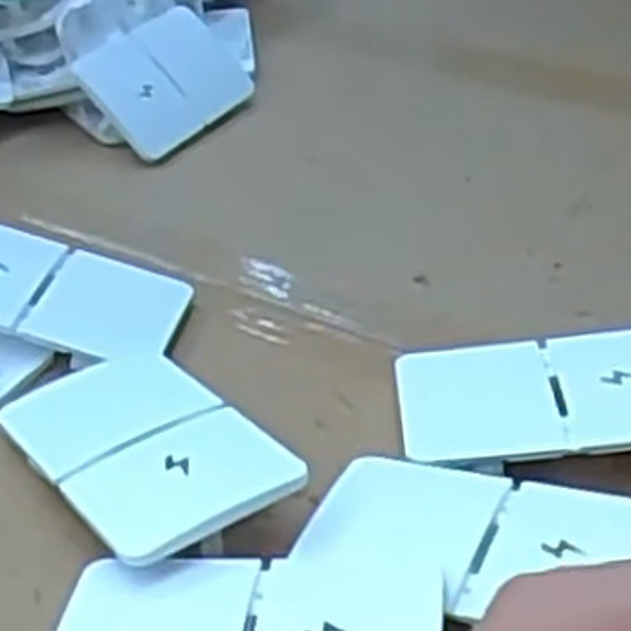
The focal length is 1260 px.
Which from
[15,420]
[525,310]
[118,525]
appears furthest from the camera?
[525,310]

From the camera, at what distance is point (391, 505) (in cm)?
32.7

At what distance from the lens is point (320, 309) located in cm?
42.5

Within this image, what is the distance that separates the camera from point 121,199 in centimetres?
48.3

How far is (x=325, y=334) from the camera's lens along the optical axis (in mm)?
411

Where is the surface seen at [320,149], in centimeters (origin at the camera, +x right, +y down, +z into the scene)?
(0.2, -7.1, 53.2)

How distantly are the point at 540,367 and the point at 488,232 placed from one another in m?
0.108

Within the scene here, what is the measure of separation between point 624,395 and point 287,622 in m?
0.126

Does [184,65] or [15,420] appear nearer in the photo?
[15,420]

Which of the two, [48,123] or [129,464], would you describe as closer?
[129,464]

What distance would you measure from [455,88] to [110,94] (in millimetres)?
184

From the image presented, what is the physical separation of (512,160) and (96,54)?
180 mm

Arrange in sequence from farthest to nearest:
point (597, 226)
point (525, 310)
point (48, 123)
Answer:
point (48, 123) → point (597, 226) → point (525, 310)

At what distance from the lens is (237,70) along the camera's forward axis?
57.1 centimetres

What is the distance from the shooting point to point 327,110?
0.569 m

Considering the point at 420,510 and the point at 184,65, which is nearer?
the point at 420,510

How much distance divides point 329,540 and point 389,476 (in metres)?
0.033

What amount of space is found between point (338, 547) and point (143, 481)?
0.052 m

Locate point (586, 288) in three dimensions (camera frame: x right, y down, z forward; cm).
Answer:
(9.3, -1.0, 44.4)

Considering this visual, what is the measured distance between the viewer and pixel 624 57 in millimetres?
649

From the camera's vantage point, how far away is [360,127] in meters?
0.555

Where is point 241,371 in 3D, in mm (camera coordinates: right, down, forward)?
(-23, 17, 388)

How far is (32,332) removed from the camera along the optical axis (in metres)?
0.382
